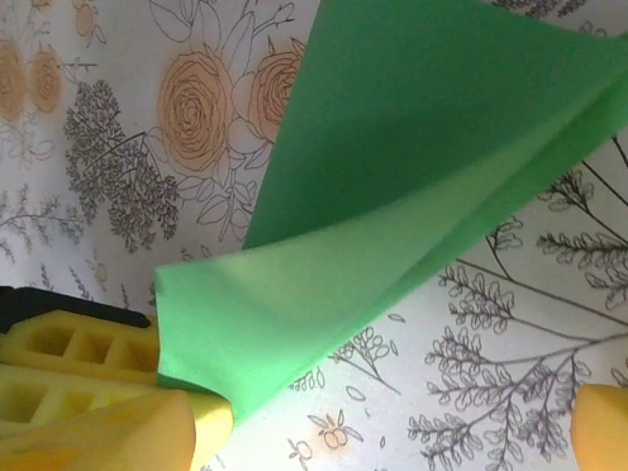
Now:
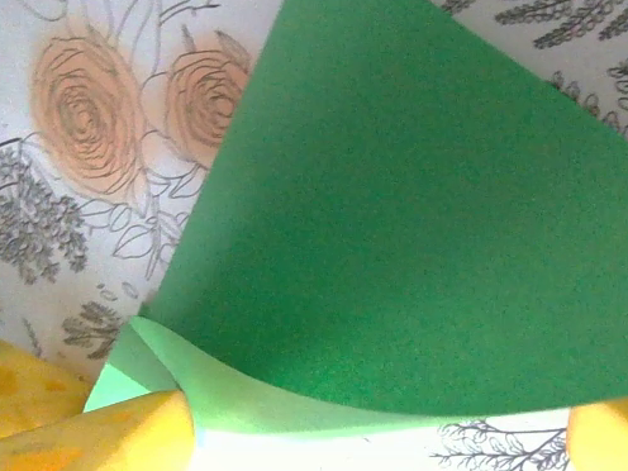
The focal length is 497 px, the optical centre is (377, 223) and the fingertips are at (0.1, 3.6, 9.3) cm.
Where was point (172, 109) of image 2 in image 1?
[254, 99]
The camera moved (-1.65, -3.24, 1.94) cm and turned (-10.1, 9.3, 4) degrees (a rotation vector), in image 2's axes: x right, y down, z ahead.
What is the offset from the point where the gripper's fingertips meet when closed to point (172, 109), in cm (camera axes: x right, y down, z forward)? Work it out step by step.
Match in image 1: (254, 99)
Lens distortion: small
Without the rotation = (254, 99) rotated by (10.1, -9.3, -4) degrees = (140, 3)
Disparity in y = 3 - 109 = -106 px
Pixels from centre = 3 - 223 = -220 px
Depth = (focal length * move down - pixels from centre * move ahead) / disparity = (497 * (-3.24) - (-220) * 1.94) / (-106) = (-1610.28 - (-426.8)) / (-106) = -1183.48 / (-106) = 11.2 cm
Right of the camera = (x - centre x) * depth / focal length = (172 - 377) * 11.2 / 497 = -4.6 cm
Down from the camera = (y - centre y) * depth / focal length = (109 - 223) * 11.2 / 497 = -2.6 cm
Offset = (right, down, depth) - fingertips = (-4.6, -2.6, 11.2) - (0.1, 3.6, 9.3) = (-4.7, -6.2, 1.9) cm
Between the fingers? no
